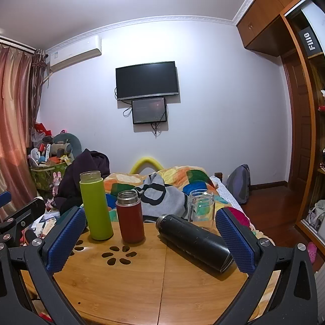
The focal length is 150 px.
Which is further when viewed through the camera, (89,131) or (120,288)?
(89,131)

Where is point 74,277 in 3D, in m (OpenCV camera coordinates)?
(-0.168, 0.230, 0.204)

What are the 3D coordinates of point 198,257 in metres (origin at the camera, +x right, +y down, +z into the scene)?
(0.074, 0.183, 0.255)

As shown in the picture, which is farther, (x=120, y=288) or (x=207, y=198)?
(x=207, y=198)

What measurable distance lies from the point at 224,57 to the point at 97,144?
2099 millimetres

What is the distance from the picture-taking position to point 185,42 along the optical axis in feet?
5.202

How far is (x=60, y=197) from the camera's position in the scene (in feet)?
3.148

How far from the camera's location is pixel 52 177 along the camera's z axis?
149.8cm

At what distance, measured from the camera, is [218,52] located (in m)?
1.598

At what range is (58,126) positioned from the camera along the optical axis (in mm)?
1840

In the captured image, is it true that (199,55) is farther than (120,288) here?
Yes

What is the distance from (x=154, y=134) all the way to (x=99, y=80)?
1054 millimetres

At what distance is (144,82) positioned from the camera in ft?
5.470

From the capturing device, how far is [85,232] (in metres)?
0.379

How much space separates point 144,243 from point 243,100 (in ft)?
6.717

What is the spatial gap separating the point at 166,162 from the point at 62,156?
1337 millimetres

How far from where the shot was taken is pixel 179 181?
102.2 centimetres
